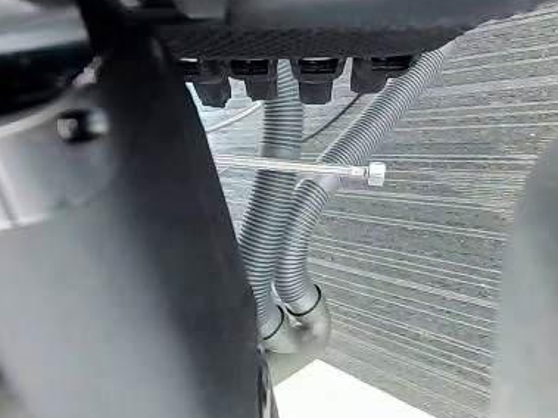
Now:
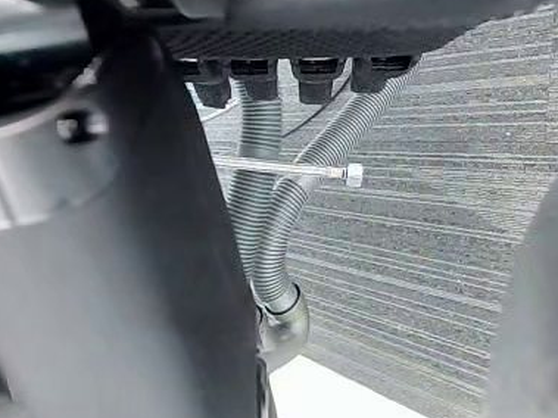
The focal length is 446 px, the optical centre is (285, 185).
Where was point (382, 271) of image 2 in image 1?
[403, 275]
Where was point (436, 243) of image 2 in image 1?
[459, 247]
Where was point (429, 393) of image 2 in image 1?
[452, 400]
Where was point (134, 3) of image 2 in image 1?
on the gripper
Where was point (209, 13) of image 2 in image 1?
on the gripper
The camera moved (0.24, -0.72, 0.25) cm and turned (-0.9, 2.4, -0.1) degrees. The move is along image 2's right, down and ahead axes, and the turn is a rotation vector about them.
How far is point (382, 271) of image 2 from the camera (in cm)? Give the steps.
Match in image 1: (403, 275)
Lens distortion: small
With the camera's turn undone = (403, 275) rotated by (0.9, -2.4, 0.1) degrees = (383, 267)
Shift in y = 267 − 271 = -4 px, too small to triangulate
Estimated depth ≈ 80.1 cm
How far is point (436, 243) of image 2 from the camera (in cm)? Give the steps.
Match in image 1: (459, 247)
Lens distortion: small
With the camera's turn undone = (459, 247) rotated by (0.9, -2.4, 0.1) degrees = (437, 239)
Shift in y = 239 − 243 = -4 px, too small to triangulate
Estimated depth ≈ 71.8 cm
